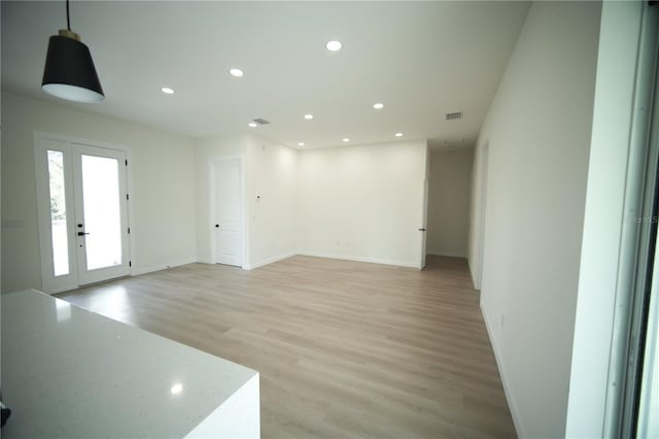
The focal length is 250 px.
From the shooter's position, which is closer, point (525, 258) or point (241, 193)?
point (525, 258)

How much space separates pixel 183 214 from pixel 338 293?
4118 mm

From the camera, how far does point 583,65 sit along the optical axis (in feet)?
3.40

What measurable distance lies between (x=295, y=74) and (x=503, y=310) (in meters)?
3.18

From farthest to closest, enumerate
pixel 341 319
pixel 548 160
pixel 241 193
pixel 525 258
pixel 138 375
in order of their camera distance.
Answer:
pixel 241 193
pixel 341 319
pixel 525 258
pixel 548 160
pixel 138 375

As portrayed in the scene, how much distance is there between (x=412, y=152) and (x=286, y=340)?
15.5 feet

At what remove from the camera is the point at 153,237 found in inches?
203

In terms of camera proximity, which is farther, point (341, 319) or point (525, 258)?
point (341, 319)

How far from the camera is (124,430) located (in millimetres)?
612

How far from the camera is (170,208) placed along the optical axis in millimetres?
5461

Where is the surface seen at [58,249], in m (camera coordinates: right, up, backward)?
(-4.24, -0.47, -3.89)

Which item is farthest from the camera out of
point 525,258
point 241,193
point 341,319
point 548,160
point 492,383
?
point 241,193

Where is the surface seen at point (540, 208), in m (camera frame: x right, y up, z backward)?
(1.24, 0.06, -1.47)

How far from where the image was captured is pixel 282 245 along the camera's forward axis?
6.54 meters

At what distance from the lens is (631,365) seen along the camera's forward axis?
909 millimetres

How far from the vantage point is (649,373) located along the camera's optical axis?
0.87 metres

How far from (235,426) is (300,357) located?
181cm

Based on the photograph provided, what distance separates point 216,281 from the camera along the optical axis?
4562 millimetres

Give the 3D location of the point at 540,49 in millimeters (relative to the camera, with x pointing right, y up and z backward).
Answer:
(1313, 1056, -1551)

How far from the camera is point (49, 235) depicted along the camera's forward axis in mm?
3781

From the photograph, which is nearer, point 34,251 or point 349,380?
point 349,380

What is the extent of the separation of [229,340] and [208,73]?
2972 millimetres

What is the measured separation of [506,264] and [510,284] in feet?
0.73
